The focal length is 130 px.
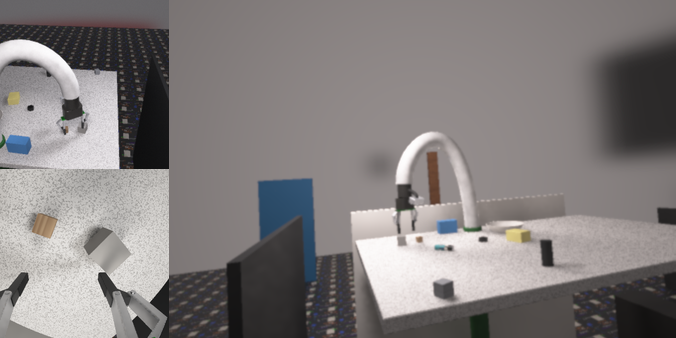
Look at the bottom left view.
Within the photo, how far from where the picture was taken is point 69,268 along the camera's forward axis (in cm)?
17.6

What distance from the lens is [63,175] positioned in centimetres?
13.6

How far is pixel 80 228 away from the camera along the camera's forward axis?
161 mm

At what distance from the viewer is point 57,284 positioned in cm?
18.1

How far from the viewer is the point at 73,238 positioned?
164mm

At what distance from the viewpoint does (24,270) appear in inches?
6.55

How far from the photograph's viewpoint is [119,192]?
0.503 feet

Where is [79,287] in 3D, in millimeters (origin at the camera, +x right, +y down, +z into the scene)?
(-7, 53, 189)

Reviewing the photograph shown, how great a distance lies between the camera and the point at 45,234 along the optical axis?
0.134m

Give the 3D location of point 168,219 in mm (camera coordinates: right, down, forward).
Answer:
(146, -57, 178)

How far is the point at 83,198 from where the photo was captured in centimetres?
14.9

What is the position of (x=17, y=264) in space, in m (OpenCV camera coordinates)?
(-0.097, 0.016, 0.162)
